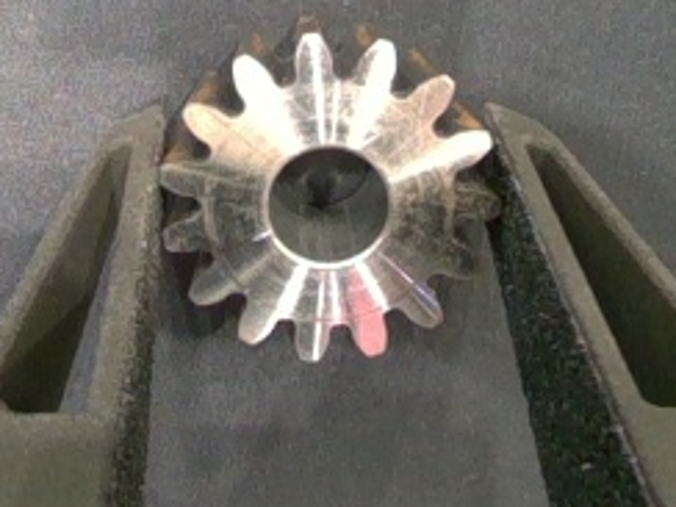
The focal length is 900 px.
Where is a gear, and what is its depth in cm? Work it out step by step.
Pixel: (319, 178)
Endpoints: (298, 351), (337, 74)
Size in pixels = √((337 - 298)² + (351 - 74)²) = 280 px
Real size ≈ 3.8 cm
Distance = focal length × real size / size in pixels = 900 × 3.8 / 280 = 12.2 cm
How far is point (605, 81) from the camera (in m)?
0.129
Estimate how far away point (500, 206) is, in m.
0.112
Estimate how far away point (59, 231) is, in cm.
9.5
